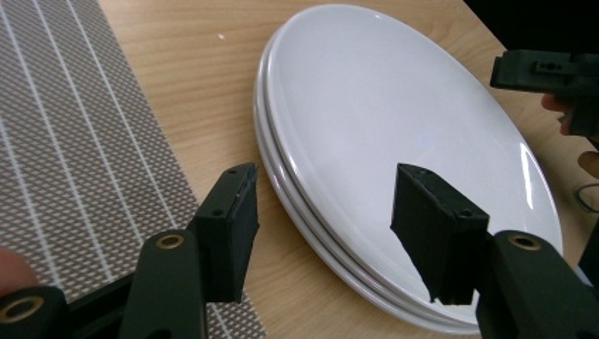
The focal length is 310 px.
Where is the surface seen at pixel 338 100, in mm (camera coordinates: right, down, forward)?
(22, -40, 177)

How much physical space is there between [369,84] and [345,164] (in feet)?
0.221

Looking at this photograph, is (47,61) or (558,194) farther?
(558,194)

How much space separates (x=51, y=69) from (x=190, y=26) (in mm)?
75

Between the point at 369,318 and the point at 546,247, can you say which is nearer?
the point at 546,247

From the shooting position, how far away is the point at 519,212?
199 mm

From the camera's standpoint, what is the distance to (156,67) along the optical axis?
15.0 centimetres

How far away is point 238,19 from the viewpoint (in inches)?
7.72

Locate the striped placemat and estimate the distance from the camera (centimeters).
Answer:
(69, 163), 11.2 centimeters

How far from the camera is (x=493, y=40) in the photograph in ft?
1.357

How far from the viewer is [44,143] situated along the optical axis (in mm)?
111

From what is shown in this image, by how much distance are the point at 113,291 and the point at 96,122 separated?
3.42 inches

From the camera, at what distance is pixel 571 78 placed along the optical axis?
214mm

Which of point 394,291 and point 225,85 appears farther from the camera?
point 225,85

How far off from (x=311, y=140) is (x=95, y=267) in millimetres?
102

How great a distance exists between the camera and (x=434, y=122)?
0.215m

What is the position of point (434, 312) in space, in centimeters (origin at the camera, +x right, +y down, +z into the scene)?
(5.4, 5.8, 12.3)

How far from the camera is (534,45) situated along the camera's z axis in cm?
46.2
